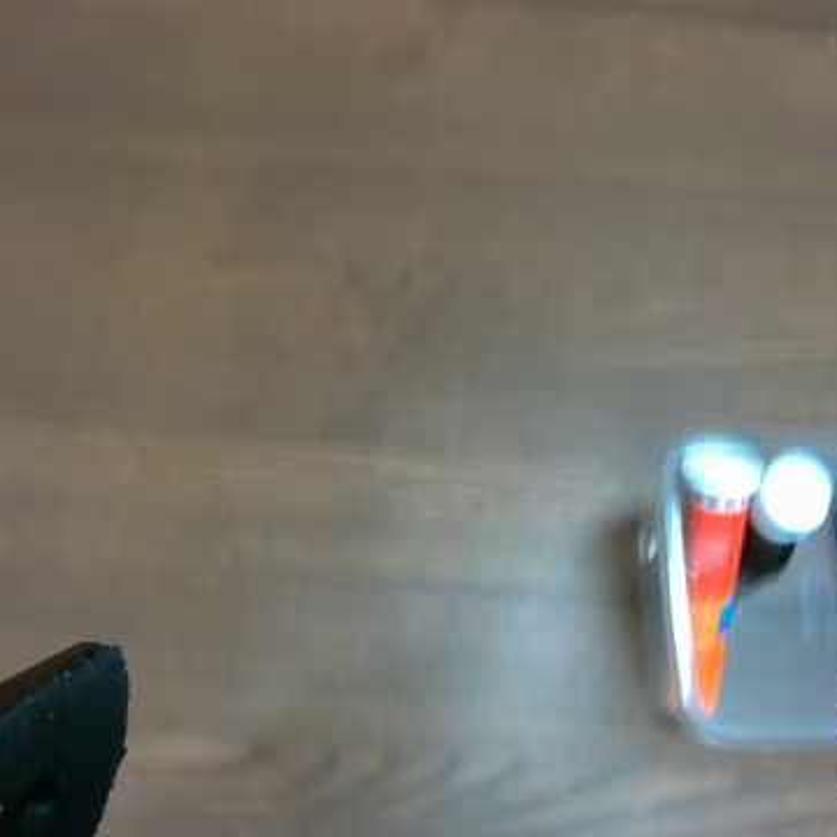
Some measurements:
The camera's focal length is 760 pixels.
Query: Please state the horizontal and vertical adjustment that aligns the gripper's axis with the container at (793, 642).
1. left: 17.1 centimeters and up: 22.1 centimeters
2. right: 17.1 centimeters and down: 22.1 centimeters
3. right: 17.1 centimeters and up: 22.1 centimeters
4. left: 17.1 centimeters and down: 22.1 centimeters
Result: 2
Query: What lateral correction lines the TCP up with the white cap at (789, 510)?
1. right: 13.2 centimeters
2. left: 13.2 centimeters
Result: 1
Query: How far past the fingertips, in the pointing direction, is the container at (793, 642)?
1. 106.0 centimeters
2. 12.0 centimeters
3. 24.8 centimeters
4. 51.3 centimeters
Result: 3
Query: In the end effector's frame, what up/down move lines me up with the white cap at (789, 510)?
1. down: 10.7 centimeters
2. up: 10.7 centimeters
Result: 1
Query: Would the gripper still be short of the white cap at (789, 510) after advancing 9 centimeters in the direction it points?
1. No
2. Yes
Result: 2
